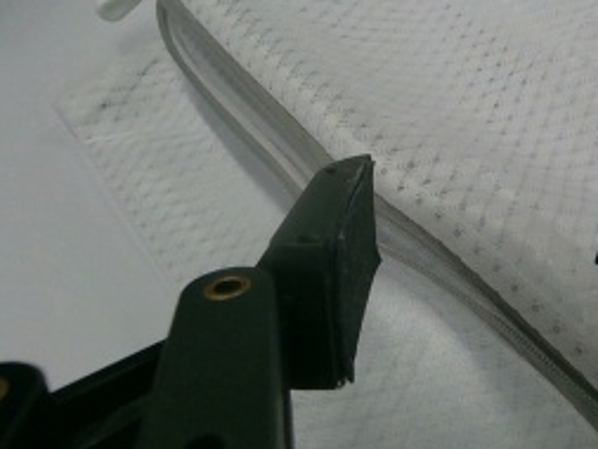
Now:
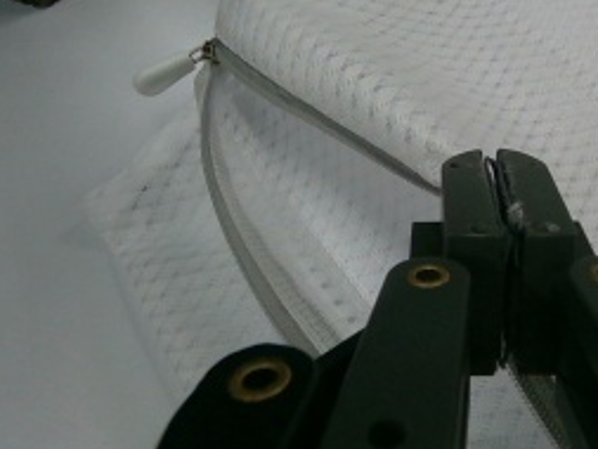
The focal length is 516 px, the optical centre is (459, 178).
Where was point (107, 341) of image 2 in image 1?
[81, 207]
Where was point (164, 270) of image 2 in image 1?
[128, 151]
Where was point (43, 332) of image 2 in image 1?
[27, 204]
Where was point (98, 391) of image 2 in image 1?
[73, 243]
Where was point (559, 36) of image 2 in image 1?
out of view
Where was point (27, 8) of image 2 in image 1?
out of view
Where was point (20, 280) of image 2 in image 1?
[6, 168]
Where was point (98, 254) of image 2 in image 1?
[72, 144]
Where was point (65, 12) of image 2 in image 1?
out of view
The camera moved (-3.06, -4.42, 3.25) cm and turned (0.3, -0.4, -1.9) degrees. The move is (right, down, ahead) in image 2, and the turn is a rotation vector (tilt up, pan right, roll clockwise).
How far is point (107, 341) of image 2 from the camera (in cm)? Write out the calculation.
Match in image 1: (81, 207)
Lens distortion: small
Corrected for the turn = (81, 207) rotated by (-0.3, 0.4, 1.9) degrees = (86, 197)
Shift in y = 197 - 341 = -144 px
Pixels from centre = 197 - 178 = 19 px
Depth = (focal length * move down - pixels from centre * move ahead) / shift = (516 * (-4.42) - 19 * 3.25) / (-144) = (-2280.72 - 61.75) / (-144) = -2342.47 / (-144) = 16.3 cm
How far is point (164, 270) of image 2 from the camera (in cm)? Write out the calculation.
Match in image 1: (128, 151)
Lens distortion: small
Corrected for the turn = (128, 151) rotated by (-0.3, 0.4, 1.9) degrees = (134, 143)
Shift in y = 143 - 270 = -127 px
Pixels from centre = 143 - 178 = -35 px
Depth = (focal length * move down - pixels from centre * move ahead) / shift = (516 * (-4.42) - (-35) * 3.25) / (-127) = (-2280.72 - (-113.75)) / (-127) = -2166.97 / (-127) = 17.1 cm
